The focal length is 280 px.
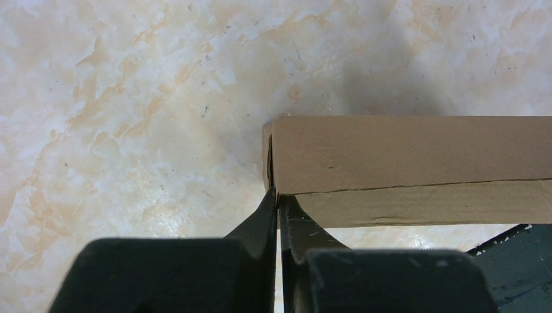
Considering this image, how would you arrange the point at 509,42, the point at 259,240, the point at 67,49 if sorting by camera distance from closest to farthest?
the point at 259,240, the point at 67,49, the point at 509,42

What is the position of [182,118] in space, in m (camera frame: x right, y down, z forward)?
(-0.079, -0.031, 0.226)

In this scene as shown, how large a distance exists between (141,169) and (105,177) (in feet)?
0.097

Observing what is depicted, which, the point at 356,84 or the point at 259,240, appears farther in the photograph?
the point at 356,84

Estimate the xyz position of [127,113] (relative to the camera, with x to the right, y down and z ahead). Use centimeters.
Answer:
(-12.2, -3.4, 22.2)

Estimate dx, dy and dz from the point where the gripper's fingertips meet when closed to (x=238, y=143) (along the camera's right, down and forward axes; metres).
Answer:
(-0.035, -0.030, 0.084)

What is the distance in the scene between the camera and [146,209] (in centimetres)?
23.6

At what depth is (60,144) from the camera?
22.2cm

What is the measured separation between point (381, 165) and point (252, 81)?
0.432 feet

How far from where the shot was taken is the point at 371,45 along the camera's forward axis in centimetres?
22.9

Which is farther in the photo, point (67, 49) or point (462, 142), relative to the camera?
point (67, 49)

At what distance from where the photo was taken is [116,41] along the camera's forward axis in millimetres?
212

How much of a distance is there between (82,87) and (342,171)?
209 mm

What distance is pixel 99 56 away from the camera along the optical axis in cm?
21.3

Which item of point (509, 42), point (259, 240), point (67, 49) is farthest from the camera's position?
point (509, 42)

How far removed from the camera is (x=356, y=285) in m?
0.031

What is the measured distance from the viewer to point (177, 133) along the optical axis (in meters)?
0.228

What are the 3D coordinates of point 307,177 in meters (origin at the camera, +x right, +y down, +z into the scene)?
(0.013, 0.010, 0.132)

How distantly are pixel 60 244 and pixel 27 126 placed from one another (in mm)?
101

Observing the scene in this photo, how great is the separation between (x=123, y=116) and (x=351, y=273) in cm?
23.7

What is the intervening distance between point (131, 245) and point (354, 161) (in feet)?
0.381

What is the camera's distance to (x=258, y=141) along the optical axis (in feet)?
0.768

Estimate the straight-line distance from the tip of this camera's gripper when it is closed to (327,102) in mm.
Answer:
113

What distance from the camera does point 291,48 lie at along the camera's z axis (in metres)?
0.224

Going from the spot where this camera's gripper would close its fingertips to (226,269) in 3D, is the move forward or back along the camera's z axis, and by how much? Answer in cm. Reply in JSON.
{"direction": "back", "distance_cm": 11.6}

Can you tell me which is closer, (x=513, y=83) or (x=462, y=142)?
(x=462, y=142)

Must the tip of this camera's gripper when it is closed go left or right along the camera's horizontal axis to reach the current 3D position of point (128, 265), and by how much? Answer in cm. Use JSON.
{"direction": "left", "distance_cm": 1.8}
